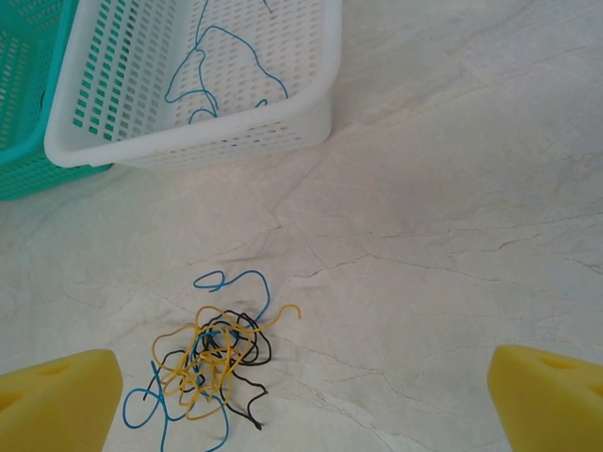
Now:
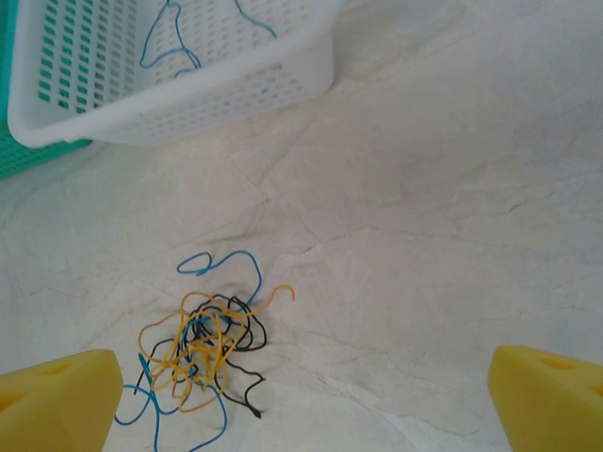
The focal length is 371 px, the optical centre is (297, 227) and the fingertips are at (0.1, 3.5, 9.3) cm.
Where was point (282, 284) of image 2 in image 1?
[289, 304]
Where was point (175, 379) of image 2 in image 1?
[182, 389]
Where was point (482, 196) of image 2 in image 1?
[475, 233]
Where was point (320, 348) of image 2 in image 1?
[321, 366]
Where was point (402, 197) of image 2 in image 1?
[403, 230]
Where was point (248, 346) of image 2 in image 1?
[253, 360]
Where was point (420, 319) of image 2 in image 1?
[415, 343]
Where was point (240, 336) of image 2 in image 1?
[247, 351]
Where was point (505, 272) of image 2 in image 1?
[494, 304]
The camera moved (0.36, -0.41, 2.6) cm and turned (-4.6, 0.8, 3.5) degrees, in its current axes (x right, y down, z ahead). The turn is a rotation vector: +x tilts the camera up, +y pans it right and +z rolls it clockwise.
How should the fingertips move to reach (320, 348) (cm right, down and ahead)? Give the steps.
Same point in image 1: (321, 366)
Lens distortion: small
Corrected for the turn = (321, 366) rotated by (4.6, -0.8, -3.5) degrees = (323, 331)
Shift in y = 331 − 348 = -17 px
Pixels from centre = 331 − 227 = 104 px
Depth = (focal length × move down − pixels from centre × move ahead) / shift = (371 × (-0.41) − 104 × 2.6) / (-17) = (-152.11 − 270.4) / (-17) = -422.51 / (-17) = 24.9 cm
Right of the camera = (x − centre x) × depth / focal length = (320 − 297) × 24.9 / 371 = 1.5 cm
Down from the camera = (y − centre y) × depth / focal length = (348 − 227) × 24.9 / 371 = 8.1 cm
Offset = (right, down, depth) − fingertips = (1.5, 8.1, 24.9) − (0.1, 3.5, 9.3) = (1.4, 4.6, 15.6) cm
Would the fingertips close on that exact spot? no
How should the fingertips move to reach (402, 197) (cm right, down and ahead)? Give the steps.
Same point in image 1: (403, 230)
Lens distortion: small
Corrected for the turn = (403, 230) rotated by (4.6, -0.8, -3.5) degrees = (397, 194)
Shift in x = 397 − 402 = -5 px, too small to triangulate
Estimated depth ≈ 25.6 cm
Right of the camera = (x − centre x) × depth / focal length = (402 − 297) × 25.6 / 371 = 7.2 cm
Down from the camera = (y − centre y) × depth / focal length = (197 − 227) × 25.6 / 371 = -2.1 cm
Offset = (right, down, depth) − fingertips = (7.2, -2.1, 25.6) − (0.1, 3.5, 9.3) = (7.1, -5.6, 16.3) cm
Would the fingertips close on that exact spot? no
